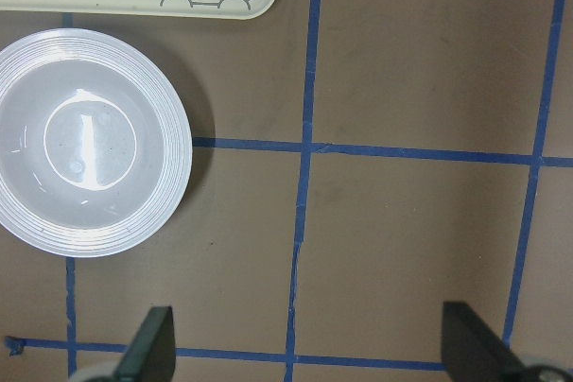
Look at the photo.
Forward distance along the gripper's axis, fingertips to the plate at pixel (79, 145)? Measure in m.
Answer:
0.294 meters
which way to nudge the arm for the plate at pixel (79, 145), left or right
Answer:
left
